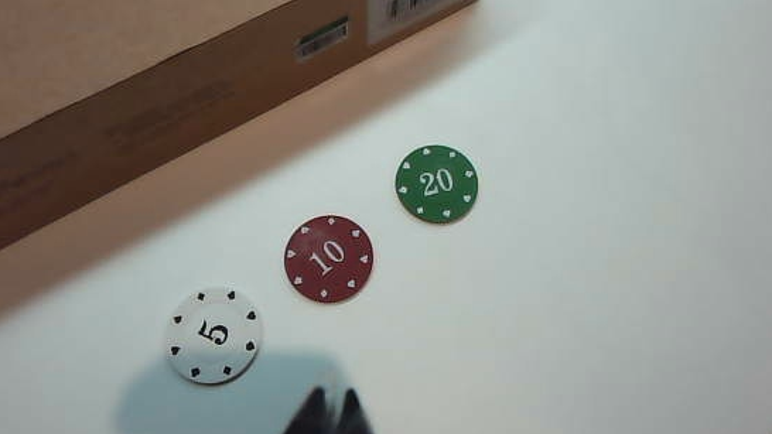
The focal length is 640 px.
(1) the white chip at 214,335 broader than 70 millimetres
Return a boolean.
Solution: false
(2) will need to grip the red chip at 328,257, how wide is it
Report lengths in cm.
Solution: 4.0 centimetres
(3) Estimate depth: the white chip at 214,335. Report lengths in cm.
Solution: 26.6 centimetres
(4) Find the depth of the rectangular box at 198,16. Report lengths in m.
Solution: 0.252 metres
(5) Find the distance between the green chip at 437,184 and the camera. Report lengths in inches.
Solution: 11.8 inches
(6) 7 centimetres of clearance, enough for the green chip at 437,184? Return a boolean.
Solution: true
